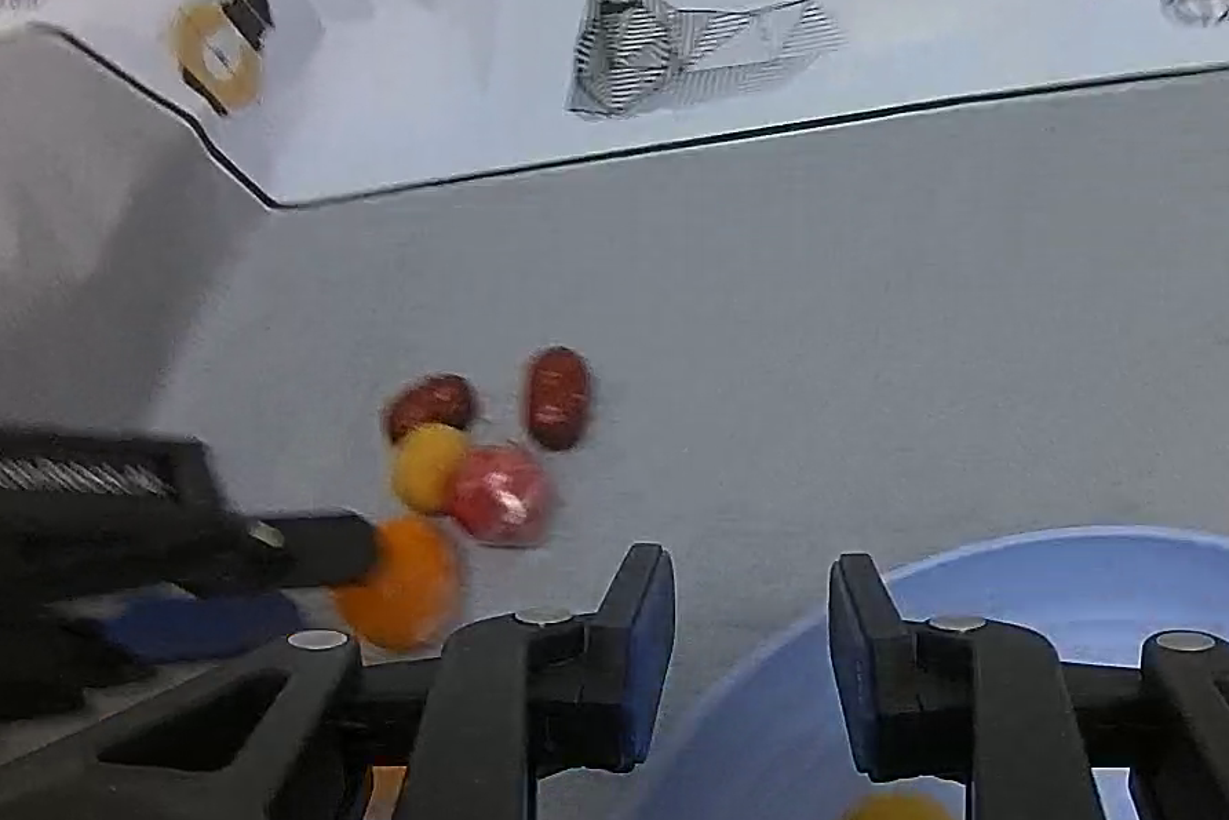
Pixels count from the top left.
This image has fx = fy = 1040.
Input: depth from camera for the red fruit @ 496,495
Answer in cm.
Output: 28.6
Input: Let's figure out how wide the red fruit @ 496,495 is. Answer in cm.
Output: 3.1
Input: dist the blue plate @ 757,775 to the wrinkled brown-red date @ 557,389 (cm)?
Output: 14.2
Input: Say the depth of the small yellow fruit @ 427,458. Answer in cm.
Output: 30.7
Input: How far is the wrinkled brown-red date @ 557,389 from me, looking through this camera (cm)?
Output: 31.6
